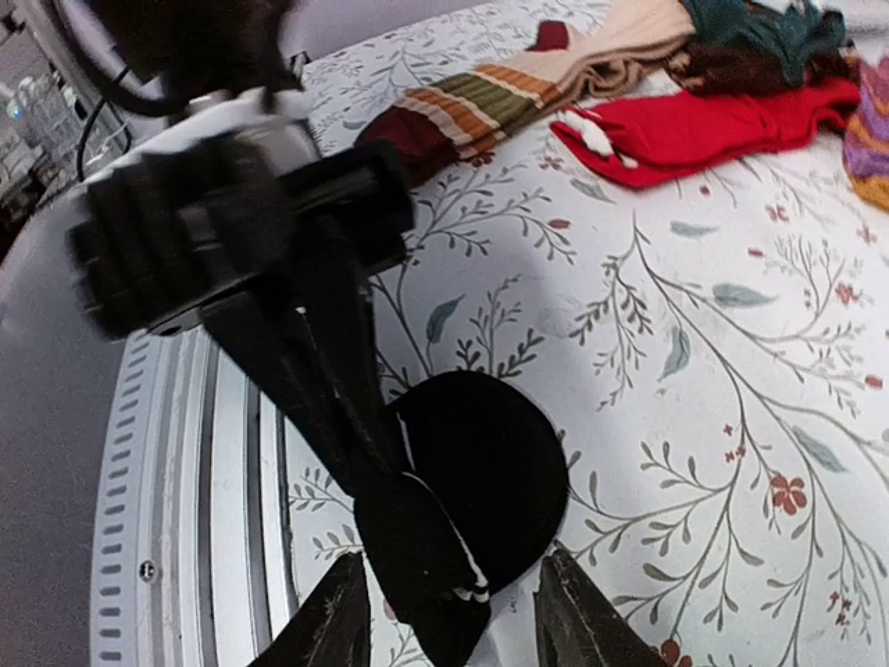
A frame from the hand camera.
Is the end effector positioned to the left of the black socks at pixel (486,466)? (yes/no)
Yes.
The black socks at pixel (486,466) stays where it is. Does the cuff at pixel (466,570) need to move up or down in the image to get there?
up
gripper goes 5 centimeters forward, fingertips short of the cuff at pixel (466,570)? (yes/no)
No.
